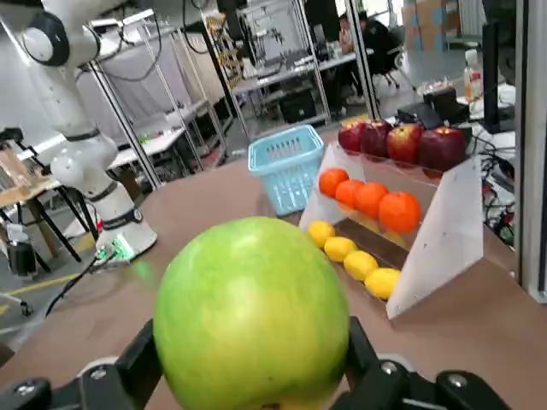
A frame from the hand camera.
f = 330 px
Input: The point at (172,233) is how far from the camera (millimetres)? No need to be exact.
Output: ~1158 mm
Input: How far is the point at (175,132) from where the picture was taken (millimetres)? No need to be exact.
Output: ~3081 mm
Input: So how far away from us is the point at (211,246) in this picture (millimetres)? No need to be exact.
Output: ~124 mm
